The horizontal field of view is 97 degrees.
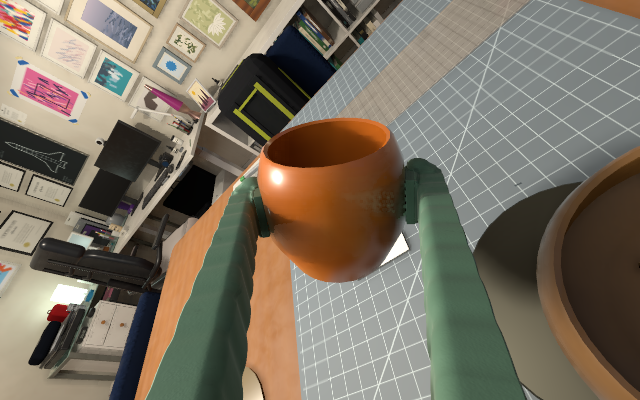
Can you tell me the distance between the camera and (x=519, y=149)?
1.122ft

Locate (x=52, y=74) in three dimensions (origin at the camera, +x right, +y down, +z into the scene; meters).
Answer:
(-1.962, -0.920, 2.091)

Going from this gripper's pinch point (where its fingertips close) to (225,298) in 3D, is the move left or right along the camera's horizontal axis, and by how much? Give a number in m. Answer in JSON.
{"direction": "left", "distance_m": 0.046}

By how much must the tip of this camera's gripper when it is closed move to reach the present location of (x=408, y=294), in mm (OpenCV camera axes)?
(102, 128, 134)

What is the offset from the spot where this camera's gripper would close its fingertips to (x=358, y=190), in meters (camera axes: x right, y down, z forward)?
(0.010, 0.001, -0.070)

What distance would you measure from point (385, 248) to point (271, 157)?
10.9cm

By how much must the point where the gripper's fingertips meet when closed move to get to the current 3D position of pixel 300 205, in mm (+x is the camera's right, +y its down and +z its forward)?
(-24, 9, -66)

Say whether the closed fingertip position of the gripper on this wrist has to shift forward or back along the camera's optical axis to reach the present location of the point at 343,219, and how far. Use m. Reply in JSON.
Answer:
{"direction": "back", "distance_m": 0.064}

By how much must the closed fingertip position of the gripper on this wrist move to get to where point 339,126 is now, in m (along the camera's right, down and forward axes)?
(0.004, -0.054, 0.002)

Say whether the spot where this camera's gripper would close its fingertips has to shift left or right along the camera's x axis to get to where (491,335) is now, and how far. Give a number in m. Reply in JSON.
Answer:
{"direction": "right", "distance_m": 0.032}

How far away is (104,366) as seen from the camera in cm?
239.5

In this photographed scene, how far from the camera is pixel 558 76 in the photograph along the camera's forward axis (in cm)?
34.5

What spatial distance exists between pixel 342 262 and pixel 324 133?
0.112m

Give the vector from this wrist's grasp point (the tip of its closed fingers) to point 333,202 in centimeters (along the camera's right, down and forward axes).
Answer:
(-0.4, 0.8, -7.0)

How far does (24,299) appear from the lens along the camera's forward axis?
8.123 feet

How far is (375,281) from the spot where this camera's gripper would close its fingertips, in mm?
228

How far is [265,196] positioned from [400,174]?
0.290ft

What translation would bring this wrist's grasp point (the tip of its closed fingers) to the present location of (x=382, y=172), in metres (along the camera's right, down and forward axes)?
(0.025, -0.010, -0.064)

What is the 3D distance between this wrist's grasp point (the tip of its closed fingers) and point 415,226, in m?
0.213

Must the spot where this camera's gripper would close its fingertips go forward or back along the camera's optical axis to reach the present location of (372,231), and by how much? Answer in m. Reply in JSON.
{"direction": "back", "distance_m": 0.054}
